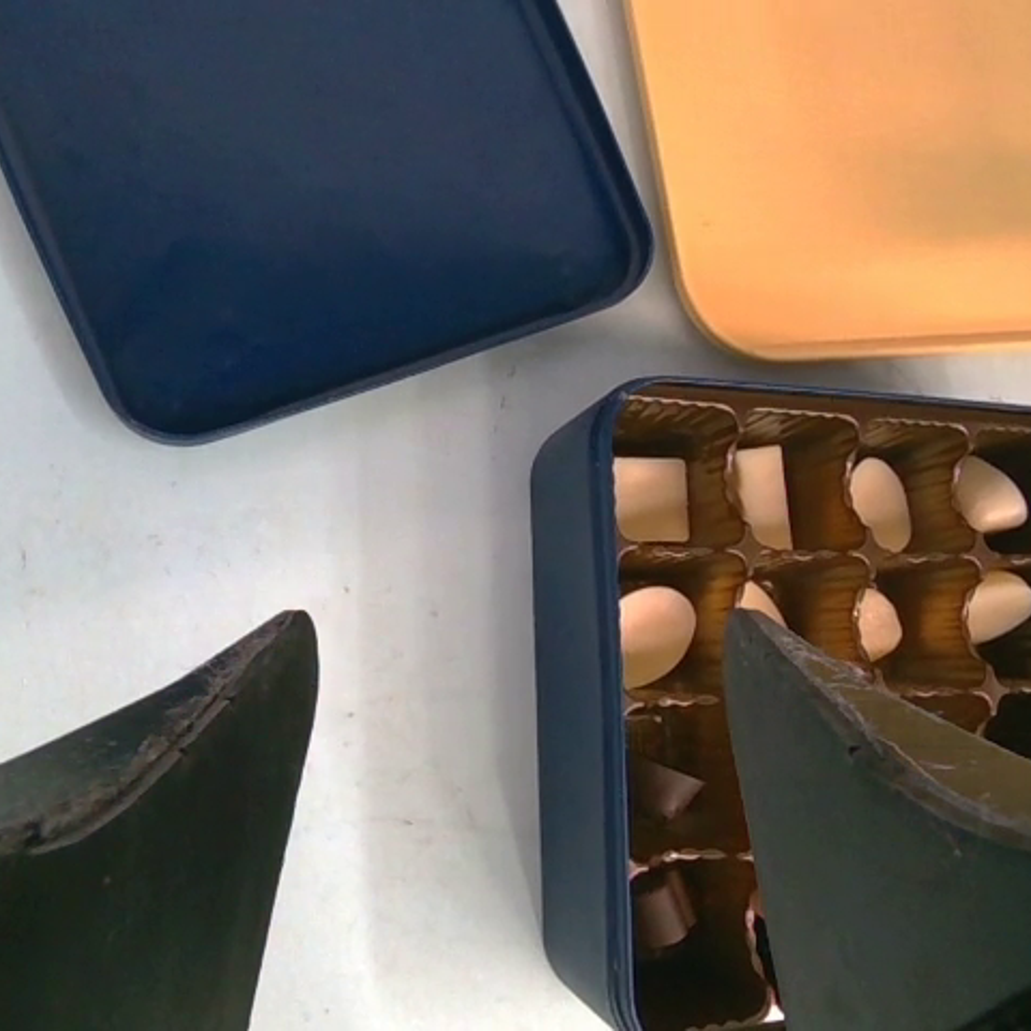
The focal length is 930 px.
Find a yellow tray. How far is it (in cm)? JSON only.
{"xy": [926, 151], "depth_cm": 37.9}
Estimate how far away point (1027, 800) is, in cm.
7.3
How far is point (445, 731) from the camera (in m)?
0.283
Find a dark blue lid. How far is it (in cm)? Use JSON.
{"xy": [321, 181], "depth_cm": 29.6}
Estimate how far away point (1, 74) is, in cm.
27.0
